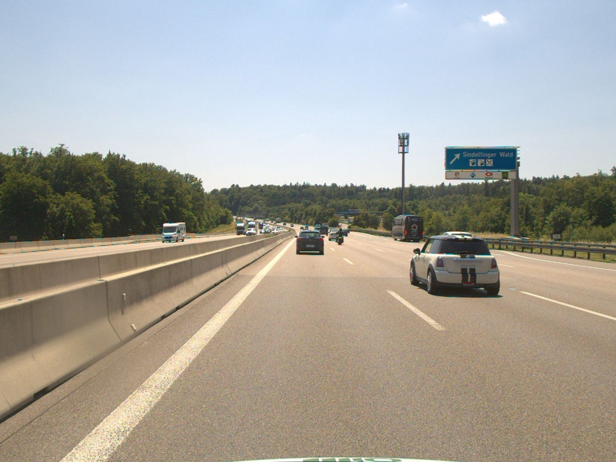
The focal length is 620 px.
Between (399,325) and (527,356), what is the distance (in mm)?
2693

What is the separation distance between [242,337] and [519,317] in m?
5.28

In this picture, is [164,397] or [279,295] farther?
[279,295]

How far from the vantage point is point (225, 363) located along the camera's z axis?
725cm

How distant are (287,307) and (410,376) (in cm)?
607

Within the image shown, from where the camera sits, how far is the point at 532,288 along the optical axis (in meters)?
17.1

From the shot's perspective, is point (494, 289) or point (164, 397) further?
point (494, 289)

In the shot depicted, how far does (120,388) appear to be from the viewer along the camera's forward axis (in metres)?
6.08

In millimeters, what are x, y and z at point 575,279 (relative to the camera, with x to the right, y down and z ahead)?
(8992, 1550, 20731)

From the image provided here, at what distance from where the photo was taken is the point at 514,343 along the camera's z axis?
8.55 metres

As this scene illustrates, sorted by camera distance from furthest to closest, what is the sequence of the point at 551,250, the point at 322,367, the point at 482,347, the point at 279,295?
the point at 551,250, the point at 279,295, the point at 482,347, the point at 322,367

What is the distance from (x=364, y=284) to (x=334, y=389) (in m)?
11.7

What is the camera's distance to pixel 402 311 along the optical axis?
1188 cm

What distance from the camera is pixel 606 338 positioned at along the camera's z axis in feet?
29.7

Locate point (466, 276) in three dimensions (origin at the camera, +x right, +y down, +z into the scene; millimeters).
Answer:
(3479, 953, 13569)

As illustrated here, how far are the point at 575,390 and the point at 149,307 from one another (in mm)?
6452

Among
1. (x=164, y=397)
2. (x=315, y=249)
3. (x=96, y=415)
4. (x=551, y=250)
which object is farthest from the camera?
(x=551, y=250)

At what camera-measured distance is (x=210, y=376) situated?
656 centimetres

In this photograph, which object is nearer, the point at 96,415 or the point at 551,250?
the point at 96,415

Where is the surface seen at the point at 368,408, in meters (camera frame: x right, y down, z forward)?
(0.53, 1.48, 5.44)

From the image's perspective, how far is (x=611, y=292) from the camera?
16.4 metres

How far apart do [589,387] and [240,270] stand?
1739 centimetres

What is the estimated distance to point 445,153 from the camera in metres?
59.0
